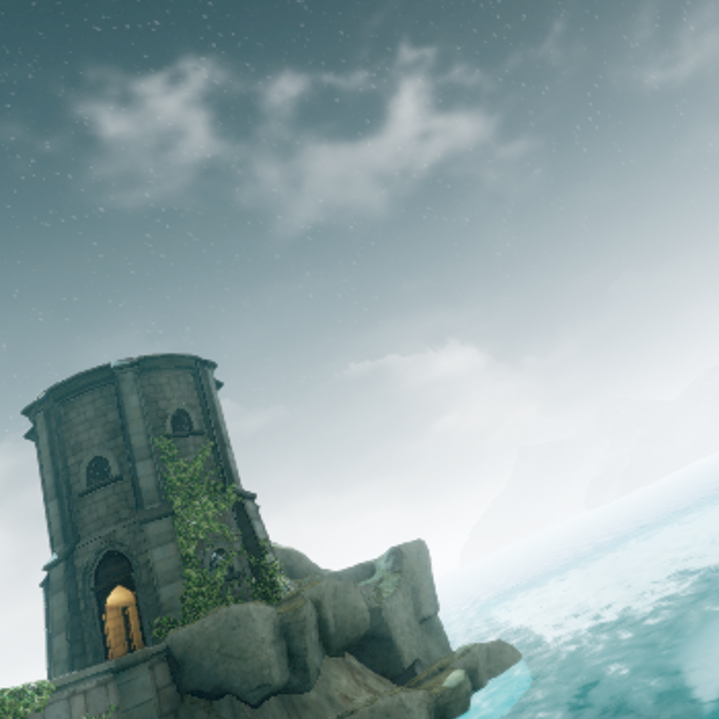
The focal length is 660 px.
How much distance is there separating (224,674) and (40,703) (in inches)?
227

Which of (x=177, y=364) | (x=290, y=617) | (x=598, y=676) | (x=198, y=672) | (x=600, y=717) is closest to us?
(x=198, y=672)

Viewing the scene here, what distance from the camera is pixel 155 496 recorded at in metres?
24.8

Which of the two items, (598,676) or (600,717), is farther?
(598,676)

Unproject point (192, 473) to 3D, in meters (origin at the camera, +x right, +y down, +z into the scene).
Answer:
(-5.71, 3.71, 25.73)

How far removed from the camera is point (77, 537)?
25.1 metres

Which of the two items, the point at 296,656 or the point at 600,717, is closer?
the point at 296,656

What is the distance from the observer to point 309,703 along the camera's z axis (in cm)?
2219

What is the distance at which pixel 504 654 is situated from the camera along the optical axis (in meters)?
25.0

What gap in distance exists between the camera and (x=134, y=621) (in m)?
28.9

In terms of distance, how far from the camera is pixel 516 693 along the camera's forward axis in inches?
965

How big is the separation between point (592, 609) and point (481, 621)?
18238 millimetres

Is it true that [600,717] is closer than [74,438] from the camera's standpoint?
No

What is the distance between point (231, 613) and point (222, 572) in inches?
132

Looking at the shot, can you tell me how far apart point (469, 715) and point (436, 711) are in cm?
102

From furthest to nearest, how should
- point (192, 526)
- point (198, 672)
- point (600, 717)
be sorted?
point (600, 717) → point (192, 526) → point (198, 672)

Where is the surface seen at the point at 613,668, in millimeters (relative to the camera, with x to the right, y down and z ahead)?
(19456, 22530, 52055)

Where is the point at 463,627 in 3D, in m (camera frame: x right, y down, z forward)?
(12.53, 29.20, 80.04)

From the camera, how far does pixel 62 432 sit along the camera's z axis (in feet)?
86.5

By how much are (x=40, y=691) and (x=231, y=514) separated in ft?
32.8

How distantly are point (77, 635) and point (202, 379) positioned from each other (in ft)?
30.0

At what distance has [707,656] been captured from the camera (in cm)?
3324

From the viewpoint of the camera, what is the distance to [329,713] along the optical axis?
2214cm
